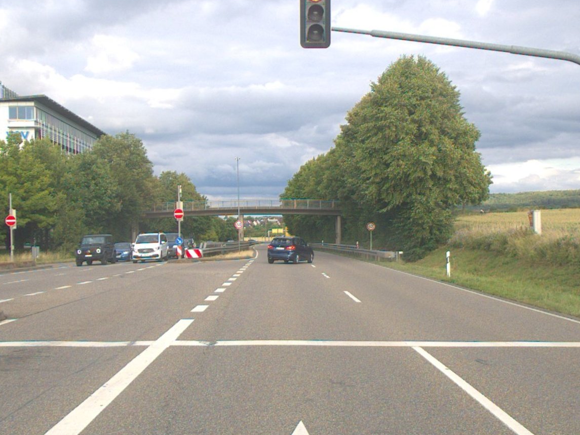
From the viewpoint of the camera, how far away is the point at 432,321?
49.3 ft

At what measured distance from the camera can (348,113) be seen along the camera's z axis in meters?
62.4

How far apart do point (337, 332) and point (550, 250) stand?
803 inches

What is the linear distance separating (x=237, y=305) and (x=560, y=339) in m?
8.14

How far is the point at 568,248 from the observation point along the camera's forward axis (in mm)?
29793

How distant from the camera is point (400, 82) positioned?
5644 cm

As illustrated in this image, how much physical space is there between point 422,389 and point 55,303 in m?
13.2

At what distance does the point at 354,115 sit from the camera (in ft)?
203

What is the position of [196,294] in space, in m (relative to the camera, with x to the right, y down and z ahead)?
(-2.51, 1.99, 21.99)

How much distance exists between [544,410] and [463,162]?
159 ft

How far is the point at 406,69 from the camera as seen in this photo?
57229mm

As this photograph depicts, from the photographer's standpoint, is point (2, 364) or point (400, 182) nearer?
point (2, 364)

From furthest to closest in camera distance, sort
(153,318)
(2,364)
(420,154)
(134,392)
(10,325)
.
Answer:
(420,154), (153,318), (10,325), (2,364), (134,392)

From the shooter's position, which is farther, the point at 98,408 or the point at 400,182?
the point at 400,182

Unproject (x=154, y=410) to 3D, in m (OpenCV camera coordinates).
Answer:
(-1.19, 1.62, 7.20)

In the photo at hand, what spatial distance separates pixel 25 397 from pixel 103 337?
4.69 meters

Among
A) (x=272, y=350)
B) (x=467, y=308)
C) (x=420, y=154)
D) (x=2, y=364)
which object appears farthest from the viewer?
(x=420, y=154)

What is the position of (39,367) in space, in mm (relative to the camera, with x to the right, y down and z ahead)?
(-2977, 1700, 9721)

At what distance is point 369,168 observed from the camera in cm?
5456

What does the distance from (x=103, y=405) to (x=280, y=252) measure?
1578 inches

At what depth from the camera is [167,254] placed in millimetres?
57534

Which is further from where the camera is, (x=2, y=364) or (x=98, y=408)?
(x=2, y=364)

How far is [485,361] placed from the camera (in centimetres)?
1011
